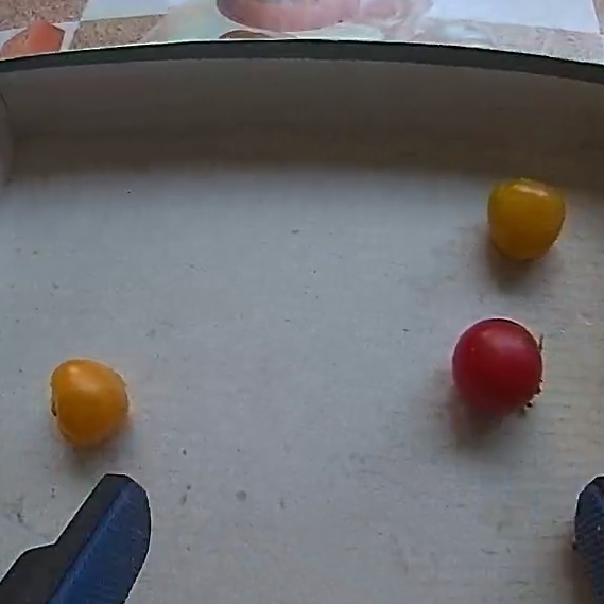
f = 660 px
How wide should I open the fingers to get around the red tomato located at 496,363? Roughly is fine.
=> 22 mm wide.
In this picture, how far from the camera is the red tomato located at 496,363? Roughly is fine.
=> 150 mm.
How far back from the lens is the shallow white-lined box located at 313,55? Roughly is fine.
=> Estimated at 173 mm.
